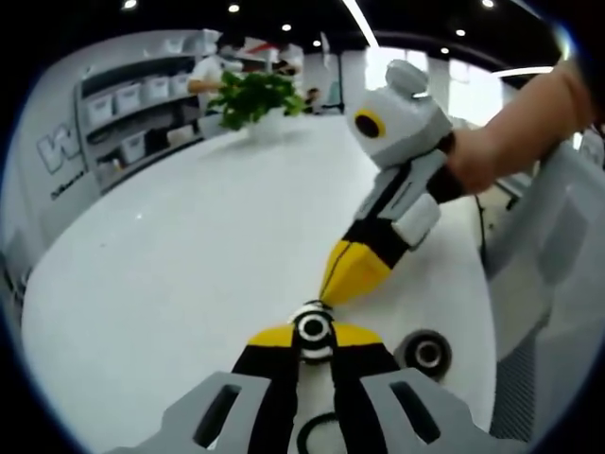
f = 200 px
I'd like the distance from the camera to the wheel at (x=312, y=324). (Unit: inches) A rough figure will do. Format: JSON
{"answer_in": 5}
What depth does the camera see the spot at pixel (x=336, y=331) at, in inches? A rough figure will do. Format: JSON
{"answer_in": 4}
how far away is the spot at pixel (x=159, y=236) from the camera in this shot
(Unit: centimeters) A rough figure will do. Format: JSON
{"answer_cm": 25}
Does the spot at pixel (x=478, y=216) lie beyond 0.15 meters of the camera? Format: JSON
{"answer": true}
